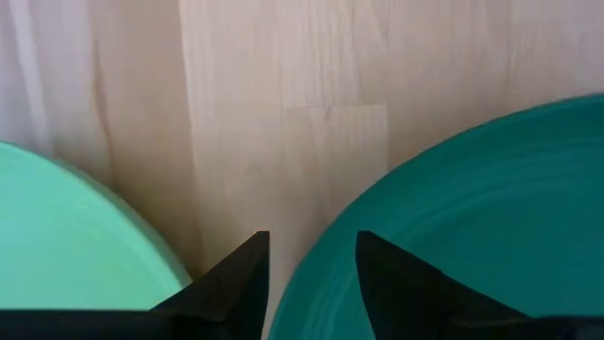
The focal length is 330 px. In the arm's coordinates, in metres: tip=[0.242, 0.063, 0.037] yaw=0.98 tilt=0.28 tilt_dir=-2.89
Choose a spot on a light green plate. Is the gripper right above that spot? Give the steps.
Light green plate: pixel (45, 234)
Going straight down, the gripper lands at: (324, 210)
Gap right in the picture: about -0.164 m
Gap up in the picture: about -0.022 m
Picture right, in the arm's axes = (cos(yaw), sin(yaw)) = (cos(0.98), sin(0.98)) = (0.557, 0.830)
Picture up, in the arm's axes = (-sin(yaw), cos(yaw)) = (-0.830, 0.557)
Move = gap right * picture right + gap up * picture up = -0.164 * (0.557, 0.830) + (-0.022) * (-0.830, 0.557) = (-0.073, -0.148) m
Goal = tip + move = (0.242, 0.063) + (-0.073, -0.148) = (0.169, -0.085) m
Distance to move = sqrt((-0.073)^2 + (-0.148)^2) = 0.165 m
Lined up (within 0.02 m)? 0.165 >= 0.02, so no
